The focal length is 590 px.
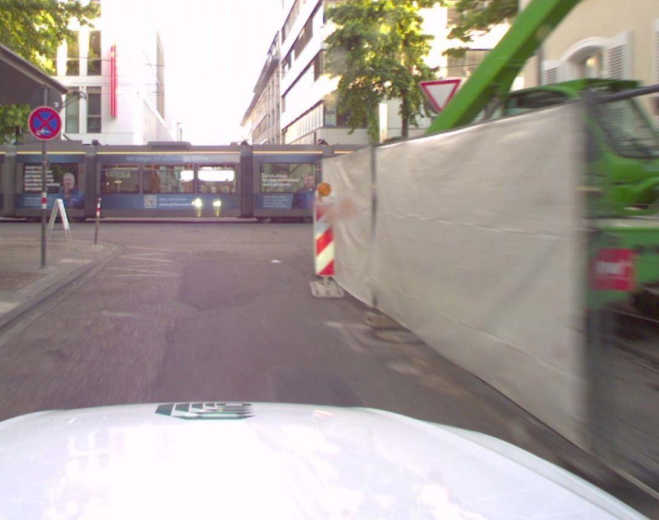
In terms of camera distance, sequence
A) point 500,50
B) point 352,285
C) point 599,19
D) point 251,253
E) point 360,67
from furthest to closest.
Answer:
point 360,67
point 251,253
point 599,19
point 500,50
point 352,285

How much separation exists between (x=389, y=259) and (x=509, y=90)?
3.84 meters

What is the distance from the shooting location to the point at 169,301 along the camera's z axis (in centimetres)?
782

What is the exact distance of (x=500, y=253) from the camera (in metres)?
3.99

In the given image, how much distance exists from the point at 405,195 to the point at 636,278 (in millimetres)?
2440

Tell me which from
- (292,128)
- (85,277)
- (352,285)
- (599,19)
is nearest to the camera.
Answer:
(352,285)

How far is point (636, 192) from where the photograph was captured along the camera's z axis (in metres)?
7.61

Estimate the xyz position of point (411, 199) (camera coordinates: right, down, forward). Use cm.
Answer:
(66, -54, 536)

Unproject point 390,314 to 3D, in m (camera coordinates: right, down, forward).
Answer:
(0.54, 0.53, 6.36)

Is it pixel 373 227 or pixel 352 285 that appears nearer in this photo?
pixel 373 227

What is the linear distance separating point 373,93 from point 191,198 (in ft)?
38.6

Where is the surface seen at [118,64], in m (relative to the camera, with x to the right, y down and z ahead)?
(-12.49, -11.39, 32.21)

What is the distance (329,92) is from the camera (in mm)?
35373

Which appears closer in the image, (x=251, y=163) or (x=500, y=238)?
(x=500, y=238)

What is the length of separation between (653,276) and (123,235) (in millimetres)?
15150

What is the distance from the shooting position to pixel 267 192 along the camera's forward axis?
24578 millimetres

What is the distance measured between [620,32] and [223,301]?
7815mm

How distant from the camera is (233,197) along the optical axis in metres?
24.1

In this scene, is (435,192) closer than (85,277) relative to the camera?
Yes

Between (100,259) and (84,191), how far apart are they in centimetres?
1248

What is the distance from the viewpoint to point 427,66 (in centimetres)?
3634

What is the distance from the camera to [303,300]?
327 inches

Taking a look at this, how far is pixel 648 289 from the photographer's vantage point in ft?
21.0
